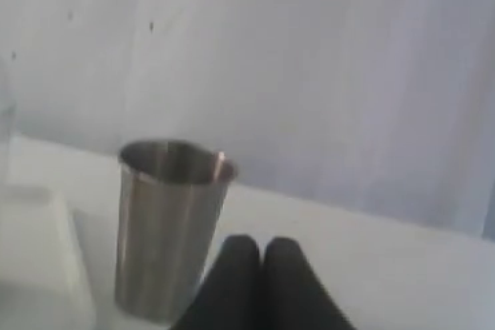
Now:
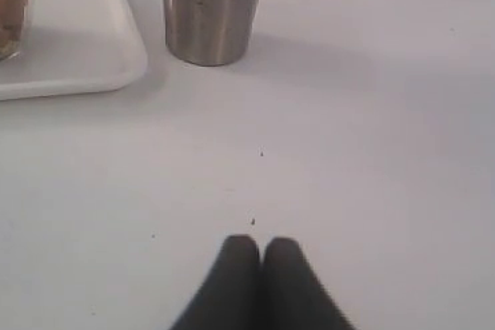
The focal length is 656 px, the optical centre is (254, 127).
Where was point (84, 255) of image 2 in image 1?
out of view
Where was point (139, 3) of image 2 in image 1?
[93, 255]
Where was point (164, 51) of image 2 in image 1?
[112, 304]
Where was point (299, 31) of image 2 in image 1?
hidden
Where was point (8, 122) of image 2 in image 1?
out of view
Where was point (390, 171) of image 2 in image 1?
out of view
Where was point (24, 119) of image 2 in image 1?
out of view
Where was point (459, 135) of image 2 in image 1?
out of view
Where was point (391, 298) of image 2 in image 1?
out of view
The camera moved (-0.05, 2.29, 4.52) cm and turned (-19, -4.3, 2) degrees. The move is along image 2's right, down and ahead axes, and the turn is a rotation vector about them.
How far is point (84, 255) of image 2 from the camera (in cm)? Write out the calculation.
Match in image 1: out of view, so can't triangulate
Depth ≈ 31.9 cm
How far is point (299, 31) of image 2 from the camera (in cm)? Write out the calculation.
Match in image 1: hidden, so can't triangulate
Depth ≈ 52.7 cm
